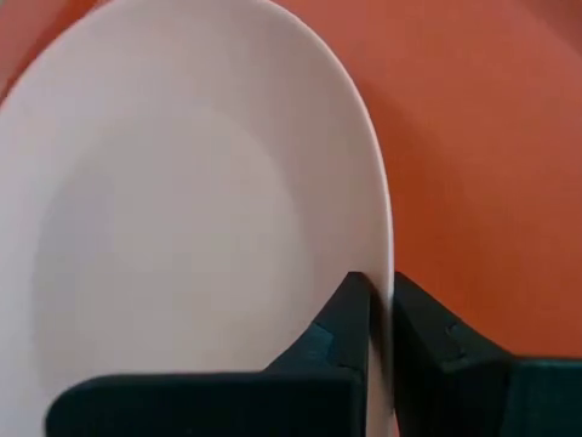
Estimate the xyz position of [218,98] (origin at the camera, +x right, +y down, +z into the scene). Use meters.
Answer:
(-0.028, -0.047, 0.161)

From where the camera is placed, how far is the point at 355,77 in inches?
6.14

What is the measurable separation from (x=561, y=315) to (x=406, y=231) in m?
0.062

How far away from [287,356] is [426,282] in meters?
0.098

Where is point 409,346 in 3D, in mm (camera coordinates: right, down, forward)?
(22, 24, 72)

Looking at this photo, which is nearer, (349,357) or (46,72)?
(349,357)

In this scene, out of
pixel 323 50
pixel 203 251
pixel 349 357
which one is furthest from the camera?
pixel 203 251

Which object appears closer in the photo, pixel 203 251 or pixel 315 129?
pixel 315 129

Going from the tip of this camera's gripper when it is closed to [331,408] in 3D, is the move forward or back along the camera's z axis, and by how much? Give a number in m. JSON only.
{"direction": "back", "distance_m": 0.072}

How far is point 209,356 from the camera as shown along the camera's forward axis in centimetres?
15.9

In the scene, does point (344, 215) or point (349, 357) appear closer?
point (349, 357)

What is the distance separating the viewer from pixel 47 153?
19.5cm

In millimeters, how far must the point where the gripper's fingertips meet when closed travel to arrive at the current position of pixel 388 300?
22

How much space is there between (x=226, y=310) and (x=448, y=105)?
117mm

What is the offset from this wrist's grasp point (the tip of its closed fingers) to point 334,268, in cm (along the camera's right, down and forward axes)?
(-0.8, -0.2, 2.3)

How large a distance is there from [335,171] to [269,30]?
0.054 m

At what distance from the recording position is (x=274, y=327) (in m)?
0.148

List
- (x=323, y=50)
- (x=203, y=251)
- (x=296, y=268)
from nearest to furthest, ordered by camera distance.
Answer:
(x=323, y=50) → (x=296, y=268) → (x=203, y=251)

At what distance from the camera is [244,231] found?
0.522 feet

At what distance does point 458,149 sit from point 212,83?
9.9cm

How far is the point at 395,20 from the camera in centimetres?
15.1

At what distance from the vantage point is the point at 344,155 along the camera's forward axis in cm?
12.4

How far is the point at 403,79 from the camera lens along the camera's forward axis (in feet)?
0.490

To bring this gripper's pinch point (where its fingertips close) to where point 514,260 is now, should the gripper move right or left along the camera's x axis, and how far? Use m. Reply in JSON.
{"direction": "right", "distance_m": 0.059}

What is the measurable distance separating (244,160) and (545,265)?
0.119 metres

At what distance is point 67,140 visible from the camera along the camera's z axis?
0.192 meters

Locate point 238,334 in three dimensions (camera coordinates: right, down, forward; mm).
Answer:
(-20, 45, 156)
